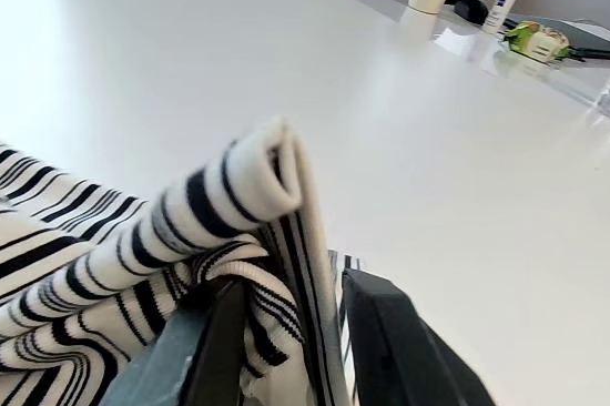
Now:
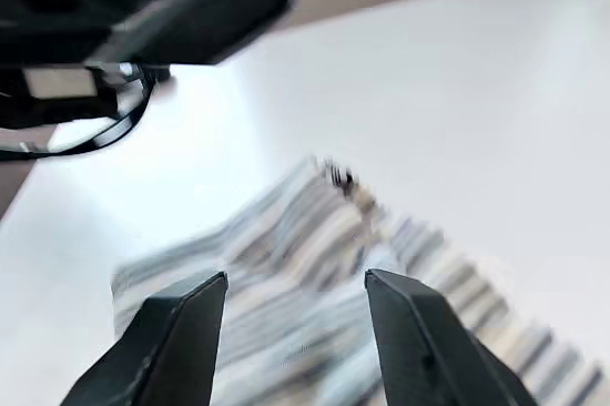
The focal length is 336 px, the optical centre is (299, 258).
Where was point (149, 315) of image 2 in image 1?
on the gripper
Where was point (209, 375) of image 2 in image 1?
on the gripper
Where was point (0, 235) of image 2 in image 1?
out of view
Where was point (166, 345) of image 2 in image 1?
on the gripper
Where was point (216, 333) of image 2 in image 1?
on the gripper
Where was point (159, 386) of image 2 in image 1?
on the gripper
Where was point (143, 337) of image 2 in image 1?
on the gripper
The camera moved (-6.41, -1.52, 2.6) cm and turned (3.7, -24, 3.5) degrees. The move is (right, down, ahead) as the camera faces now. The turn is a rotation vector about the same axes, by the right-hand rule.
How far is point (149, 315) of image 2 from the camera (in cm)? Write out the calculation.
Same point in image 1: it moves with the camera, so can't triangulate
Depth ≈ 7.0 cm
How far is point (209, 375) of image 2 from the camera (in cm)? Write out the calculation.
Same point in image 1: it moves with the camera, so can't triangulate
Depth ≈ 8.6 cm
